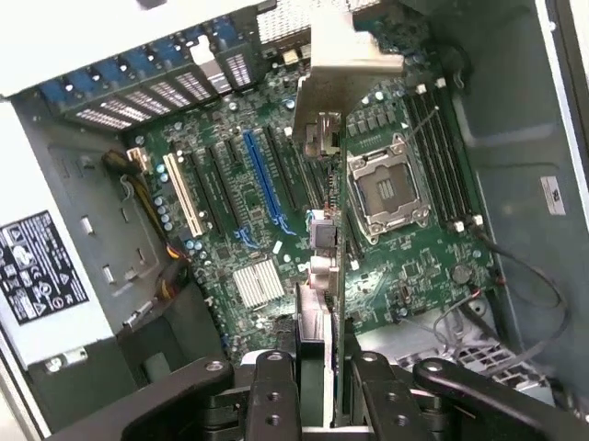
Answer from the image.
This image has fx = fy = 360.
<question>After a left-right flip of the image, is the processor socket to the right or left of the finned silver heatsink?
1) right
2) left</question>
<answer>2) left</answer>
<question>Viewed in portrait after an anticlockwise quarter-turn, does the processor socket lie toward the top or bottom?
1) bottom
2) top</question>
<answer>2) top</answer>
